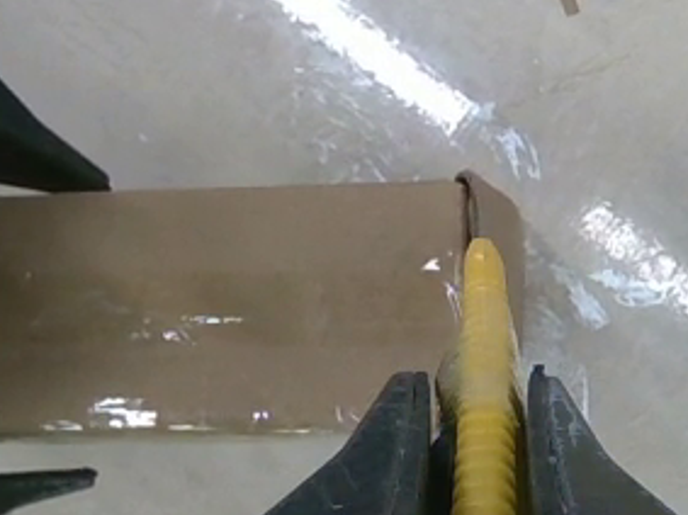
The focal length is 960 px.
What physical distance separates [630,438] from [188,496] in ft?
0.646

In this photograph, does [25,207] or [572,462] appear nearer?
[572,462]

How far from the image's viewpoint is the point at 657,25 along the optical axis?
1.294 feet

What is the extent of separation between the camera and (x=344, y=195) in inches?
9.21

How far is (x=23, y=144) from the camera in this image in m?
0.273

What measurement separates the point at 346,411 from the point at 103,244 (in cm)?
7.3

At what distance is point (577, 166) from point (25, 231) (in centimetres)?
23.4

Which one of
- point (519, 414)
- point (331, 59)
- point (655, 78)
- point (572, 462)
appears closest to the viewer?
point (572, 462)

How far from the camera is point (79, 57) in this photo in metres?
0.455

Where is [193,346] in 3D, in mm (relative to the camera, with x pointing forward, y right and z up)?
(241, -36, -22)

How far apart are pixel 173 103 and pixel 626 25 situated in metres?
0.202

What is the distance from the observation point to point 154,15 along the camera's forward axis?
44.8cm

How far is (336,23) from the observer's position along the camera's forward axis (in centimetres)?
42.8

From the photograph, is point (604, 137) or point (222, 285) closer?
point (222, 285)

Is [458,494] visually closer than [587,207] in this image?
Yes

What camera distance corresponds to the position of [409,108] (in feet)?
1.374

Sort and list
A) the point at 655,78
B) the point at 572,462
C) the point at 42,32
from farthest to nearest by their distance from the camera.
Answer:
the point at 42,32
the point at 655,78
the point at 572,462

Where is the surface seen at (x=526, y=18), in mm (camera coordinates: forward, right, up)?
(408, 79, 103)

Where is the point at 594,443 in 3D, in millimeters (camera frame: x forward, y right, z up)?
(110, 30, -22)

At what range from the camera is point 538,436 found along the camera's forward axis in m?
0.113

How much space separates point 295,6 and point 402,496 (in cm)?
36.4

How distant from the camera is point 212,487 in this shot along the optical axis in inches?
17.13

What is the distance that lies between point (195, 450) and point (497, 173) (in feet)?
0.595
